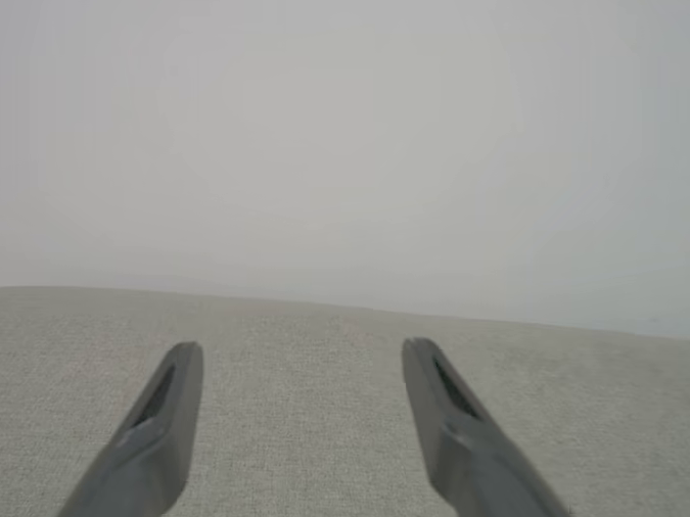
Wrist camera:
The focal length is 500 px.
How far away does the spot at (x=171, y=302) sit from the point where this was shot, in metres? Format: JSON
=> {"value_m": 0.483}
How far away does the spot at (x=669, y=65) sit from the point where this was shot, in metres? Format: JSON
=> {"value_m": 0.635}
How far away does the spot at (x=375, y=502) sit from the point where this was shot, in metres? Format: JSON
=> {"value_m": 0.274}
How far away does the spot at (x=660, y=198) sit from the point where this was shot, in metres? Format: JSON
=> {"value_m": 0.707}
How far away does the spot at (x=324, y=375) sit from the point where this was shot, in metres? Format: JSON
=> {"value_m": 0.383}
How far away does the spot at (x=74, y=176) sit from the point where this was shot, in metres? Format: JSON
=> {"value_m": 0.598}
